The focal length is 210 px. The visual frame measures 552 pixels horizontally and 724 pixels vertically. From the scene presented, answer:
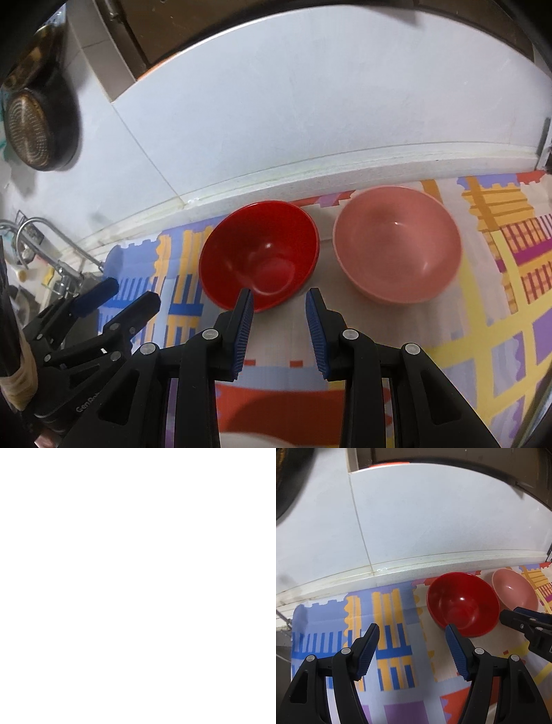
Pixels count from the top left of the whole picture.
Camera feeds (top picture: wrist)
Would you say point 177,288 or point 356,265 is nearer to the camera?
point 356,265

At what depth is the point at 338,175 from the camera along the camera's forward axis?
254mm

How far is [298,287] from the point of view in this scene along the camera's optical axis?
0.161 meters

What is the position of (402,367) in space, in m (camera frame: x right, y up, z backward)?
(0.044, -0.047, -0.056)

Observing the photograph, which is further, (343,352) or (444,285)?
(444,285)

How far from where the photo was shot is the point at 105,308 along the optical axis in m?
0.296

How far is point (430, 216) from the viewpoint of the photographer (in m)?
0.179

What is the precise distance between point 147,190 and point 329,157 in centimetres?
27.5

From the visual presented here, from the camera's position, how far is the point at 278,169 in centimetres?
26.5

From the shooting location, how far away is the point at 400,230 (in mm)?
203

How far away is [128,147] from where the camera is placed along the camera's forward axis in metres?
0.218

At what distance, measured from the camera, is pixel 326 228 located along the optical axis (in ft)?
0.821

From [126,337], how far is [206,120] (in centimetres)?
22.4

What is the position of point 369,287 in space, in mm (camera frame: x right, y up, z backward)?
(84, -48, -183)

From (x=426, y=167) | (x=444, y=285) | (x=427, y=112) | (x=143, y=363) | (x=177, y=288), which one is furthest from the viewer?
(x=177, y=288)

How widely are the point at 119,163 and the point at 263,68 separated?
24.2 centimetres

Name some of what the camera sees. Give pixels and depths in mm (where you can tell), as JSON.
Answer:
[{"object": "patterned mat", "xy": [483, 327]}, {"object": "red bowl", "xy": [259, 253], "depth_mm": 244}]

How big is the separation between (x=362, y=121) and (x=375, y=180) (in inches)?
3.26
